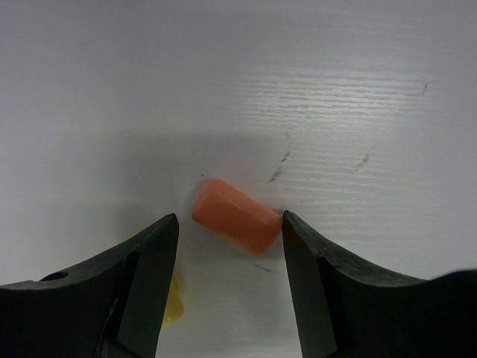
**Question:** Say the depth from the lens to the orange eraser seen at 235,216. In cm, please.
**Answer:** 13.9 cm

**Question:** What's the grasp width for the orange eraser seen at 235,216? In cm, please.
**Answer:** 2.2 cm

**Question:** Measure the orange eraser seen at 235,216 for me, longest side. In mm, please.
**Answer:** 42 mm

